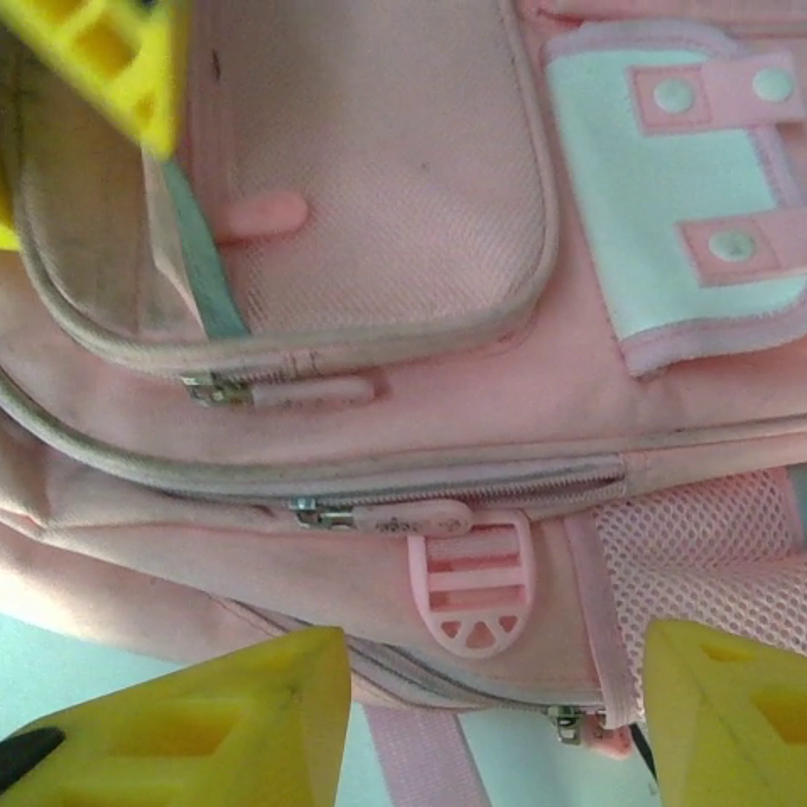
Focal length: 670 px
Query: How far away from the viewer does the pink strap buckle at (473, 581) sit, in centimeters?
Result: 17.0 cm from the camera.
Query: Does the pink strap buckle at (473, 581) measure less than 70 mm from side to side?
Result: Yep
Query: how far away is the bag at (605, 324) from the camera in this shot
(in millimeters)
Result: It's about 182 mm away.
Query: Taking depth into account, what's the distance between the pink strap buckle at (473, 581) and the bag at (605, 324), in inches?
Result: Roughly 3.0 in.
